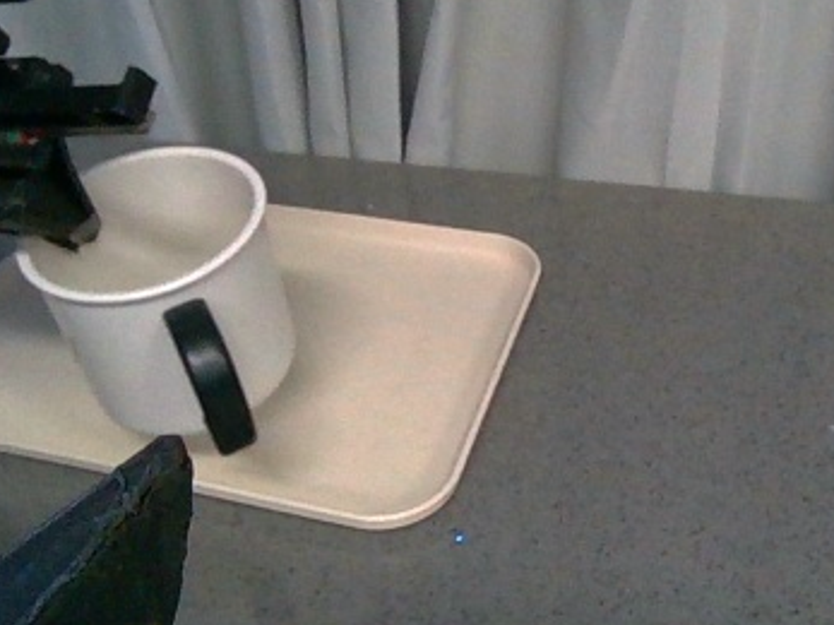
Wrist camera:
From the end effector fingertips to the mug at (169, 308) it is 29 cm.
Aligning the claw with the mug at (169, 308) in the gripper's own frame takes 14 cm to the left and 13 cm down.
